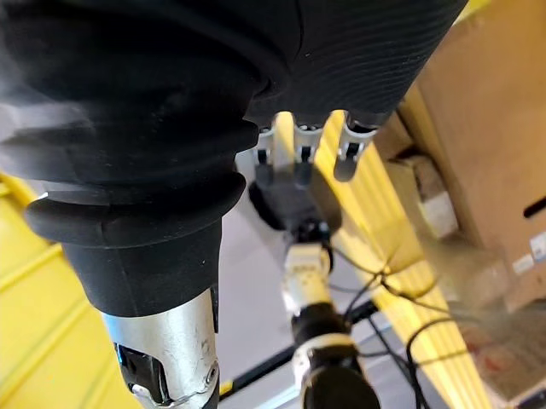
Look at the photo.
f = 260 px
Need depth of point (305, 293) from the camera. Give it in mm. Just the number. 407
What depth does the camera see point (289, 310) at in mm? Just the number. 410
Which is farther from the spot the photo was taken from, point (178, 258) or point (349, 158)? point (349, 158)
Please tell me the depth of point (206, 372) as seen from the camera. Give it in mm. Just the number. 94
